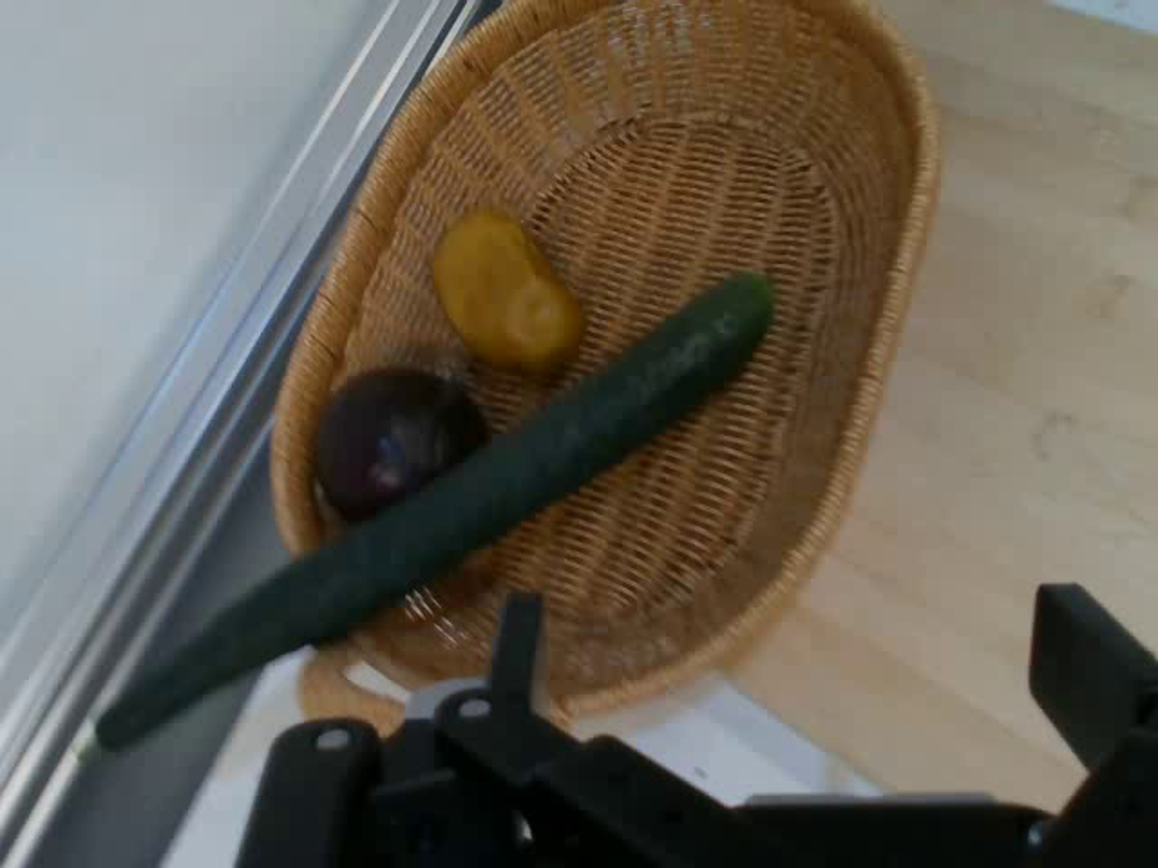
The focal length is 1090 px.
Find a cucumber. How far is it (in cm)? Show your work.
Location: (489, 489)
Opposite edges: (98, 746), (773, 304)
Apparent span = √((773 - 98)² + (746 - 304)²) = 807 px
Physical span ≈ 35.5 cm
Depth = focal length × physical span / apparent span = 1090 × 35.5 / 807 = 47.9 cm
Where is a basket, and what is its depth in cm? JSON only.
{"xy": [905, 272], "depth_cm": 41.9}
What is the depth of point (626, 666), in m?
0.442
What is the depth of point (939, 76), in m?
0.533
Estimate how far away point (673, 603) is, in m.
0.476
